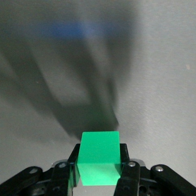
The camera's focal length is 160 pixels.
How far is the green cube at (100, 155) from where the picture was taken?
0.13 m
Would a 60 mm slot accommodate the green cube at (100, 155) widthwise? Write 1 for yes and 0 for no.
1
